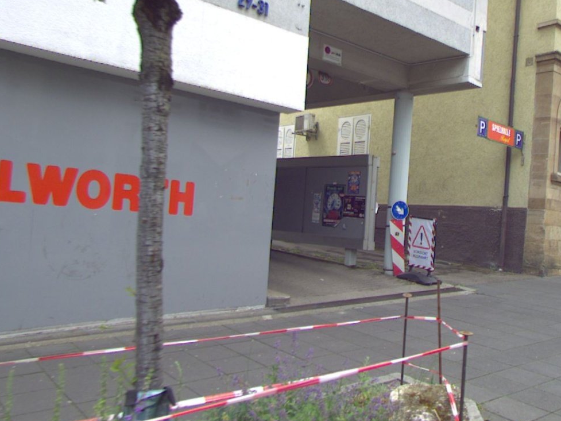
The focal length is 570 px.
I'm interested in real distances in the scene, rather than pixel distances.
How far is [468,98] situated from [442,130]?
39.6 inches

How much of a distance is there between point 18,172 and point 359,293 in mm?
4880

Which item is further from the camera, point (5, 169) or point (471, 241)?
point (471, 241)

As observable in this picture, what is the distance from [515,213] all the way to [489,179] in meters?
1.05

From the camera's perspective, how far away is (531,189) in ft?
38.9

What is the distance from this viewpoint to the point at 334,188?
11621 millimetres

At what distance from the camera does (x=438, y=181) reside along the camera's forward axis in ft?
45.6

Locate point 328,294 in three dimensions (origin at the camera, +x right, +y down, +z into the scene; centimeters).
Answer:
(71, 118, 830)

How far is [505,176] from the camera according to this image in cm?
1242

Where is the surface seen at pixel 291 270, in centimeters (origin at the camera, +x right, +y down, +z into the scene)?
(21, 102, 1006)

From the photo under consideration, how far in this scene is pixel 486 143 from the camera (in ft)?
42.2

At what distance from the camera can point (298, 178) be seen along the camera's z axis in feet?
40.9

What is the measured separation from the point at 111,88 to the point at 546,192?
30.2 ft

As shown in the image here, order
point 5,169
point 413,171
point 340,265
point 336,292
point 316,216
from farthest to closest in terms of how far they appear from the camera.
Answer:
point 413,171
point 316,216
point 340,265
point 336,292
point 5,169

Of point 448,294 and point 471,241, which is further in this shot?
point 471,241

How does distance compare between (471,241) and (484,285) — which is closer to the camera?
(484,285)

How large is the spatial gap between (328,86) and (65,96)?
6.86 metres

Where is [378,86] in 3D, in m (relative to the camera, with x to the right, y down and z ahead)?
(1.91, -2.30, 10.89)

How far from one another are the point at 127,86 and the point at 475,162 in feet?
30.2

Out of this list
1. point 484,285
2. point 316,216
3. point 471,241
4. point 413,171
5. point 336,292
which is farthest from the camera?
point 413,171

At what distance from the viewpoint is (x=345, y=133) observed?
16784 millimetres

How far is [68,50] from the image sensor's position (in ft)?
18.6

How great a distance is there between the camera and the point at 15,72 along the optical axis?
569cm
